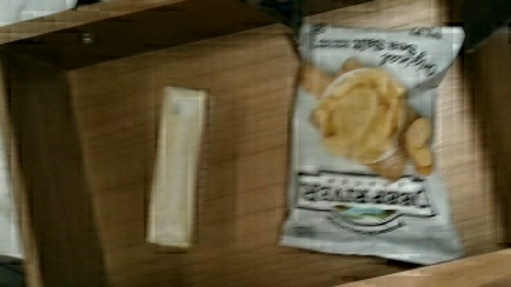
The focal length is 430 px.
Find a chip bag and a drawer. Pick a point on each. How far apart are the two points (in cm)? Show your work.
Chip bag: at (369, 203), depth ≈ 30.4 cm
Drawer: at (91, 60), depth ≈ 35.1 cm
Difference across the image ≈ 24.6 cm
Depth difference = 35.1 - 30.4 = 4.7 cm
Distance = √(difference across the image² + depth difference²) = √(24.6² + 4.7²) = 25.0 cm
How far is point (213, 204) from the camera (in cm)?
34.8
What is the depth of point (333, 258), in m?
0.340
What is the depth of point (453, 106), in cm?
34.9
